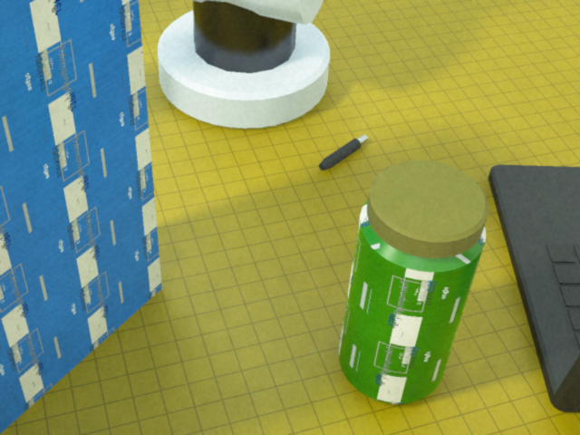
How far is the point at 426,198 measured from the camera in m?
0.411

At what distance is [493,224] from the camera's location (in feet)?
1.974

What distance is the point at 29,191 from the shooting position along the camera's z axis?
39.2 cm

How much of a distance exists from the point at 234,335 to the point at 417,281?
0.152m

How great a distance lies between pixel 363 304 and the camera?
0.442 metres

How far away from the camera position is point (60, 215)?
41.9 centimetres

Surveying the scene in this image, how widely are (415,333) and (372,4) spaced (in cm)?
45.9

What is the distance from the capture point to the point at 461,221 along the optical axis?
400 mm

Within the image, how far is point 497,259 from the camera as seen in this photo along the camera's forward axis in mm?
577

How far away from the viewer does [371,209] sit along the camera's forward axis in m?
0.409

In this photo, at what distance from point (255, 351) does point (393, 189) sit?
0.154 m

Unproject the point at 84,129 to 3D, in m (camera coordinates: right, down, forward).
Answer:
(-0.099, -0.043, 0.405)

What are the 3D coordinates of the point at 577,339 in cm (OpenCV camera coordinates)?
(17.6, 7.5, 51.5)

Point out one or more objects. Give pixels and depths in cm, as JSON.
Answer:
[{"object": "plug", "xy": [343, 152], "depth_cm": 63.7}]

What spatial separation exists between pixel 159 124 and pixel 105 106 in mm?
252

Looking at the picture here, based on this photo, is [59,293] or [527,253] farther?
[527,253]

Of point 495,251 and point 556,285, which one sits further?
point 495,251

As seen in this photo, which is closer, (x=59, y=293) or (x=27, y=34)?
(x=27, y=34)
